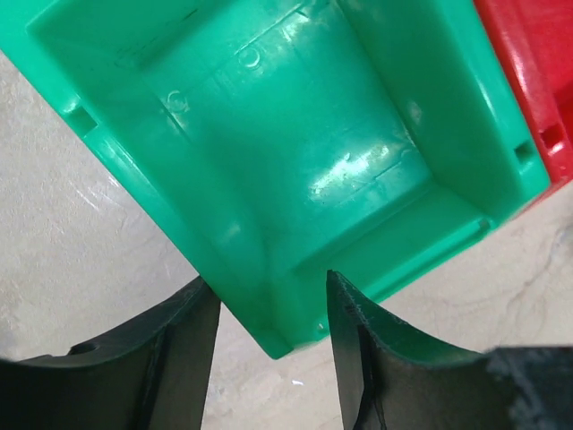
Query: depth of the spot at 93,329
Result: 0.211 m
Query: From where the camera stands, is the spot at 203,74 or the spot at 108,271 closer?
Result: the spot at 203,74
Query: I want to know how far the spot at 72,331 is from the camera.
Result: 0.210 m
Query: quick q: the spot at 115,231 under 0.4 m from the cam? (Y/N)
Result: Y
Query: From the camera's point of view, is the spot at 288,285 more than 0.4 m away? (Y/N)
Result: N
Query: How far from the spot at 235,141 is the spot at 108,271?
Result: 0.105 m
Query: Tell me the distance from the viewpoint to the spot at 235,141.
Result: 0.184 m
